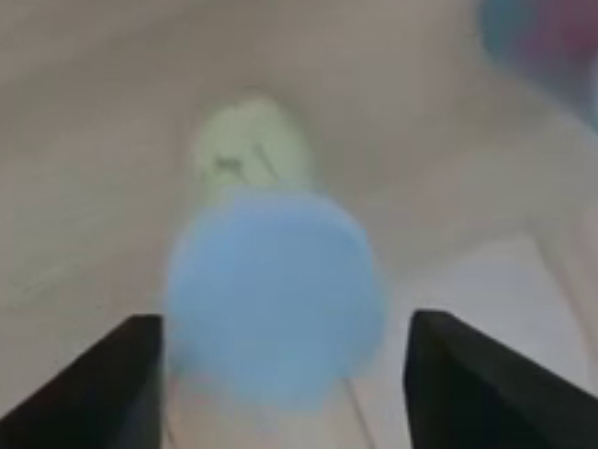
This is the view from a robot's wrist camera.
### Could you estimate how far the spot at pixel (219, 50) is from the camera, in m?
0.149m

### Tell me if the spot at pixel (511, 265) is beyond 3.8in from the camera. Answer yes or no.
yes

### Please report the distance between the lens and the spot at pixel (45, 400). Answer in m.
0.080m

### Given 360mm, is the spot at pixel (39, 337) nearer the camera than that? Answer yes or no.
yes

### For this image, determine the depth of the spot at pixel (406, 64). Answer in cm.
15.5cm

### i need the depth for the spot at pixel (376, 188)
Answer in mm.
164mm

